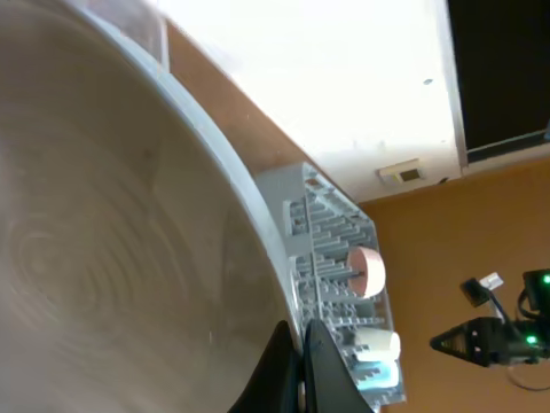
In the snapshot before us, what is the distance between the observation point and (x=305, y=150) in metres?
0.94

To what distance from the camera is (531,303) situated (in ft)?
1.71

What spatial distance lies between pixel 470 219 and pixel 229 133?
0.83m

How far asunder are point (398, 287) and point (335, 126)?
58.8cm

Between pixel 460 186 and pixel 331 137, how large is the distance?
514mm

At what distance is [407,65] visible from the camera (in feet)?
2.26

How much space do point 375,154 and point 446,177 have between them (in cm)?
30.0

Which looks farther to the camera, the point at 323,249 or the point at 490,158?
the point at 490,158

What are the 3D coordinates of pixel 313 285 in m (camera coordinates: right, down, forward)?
(0.060, 0.121, 0.572)

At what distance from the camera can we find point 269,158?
75.0 cm

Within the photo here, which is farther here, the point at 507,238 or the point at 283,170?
the point at 507,238

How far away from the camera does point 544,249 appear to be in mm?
985

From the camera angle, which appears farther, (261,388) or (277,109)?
(277,109)

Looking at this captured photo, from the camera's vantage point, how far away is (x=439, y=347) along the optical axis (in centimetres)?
51.6

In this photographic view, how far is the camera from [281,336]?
8.1 cm

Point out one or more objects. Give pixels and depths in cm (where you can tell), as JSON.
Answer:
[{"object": "blue cup", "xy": [382, 371], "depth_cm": 79.8}, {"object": "pinkish bowl", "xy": [367, 270], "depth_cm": 77.1}, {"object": "white cup", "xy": [379, 342], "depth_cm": 77.8}, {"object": "plate", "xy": [63, 230]}]

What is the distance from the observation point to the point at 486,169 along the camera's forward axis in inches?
42.32

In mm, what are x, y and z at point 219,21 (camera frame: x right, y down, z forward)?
(-85, -288, 585)
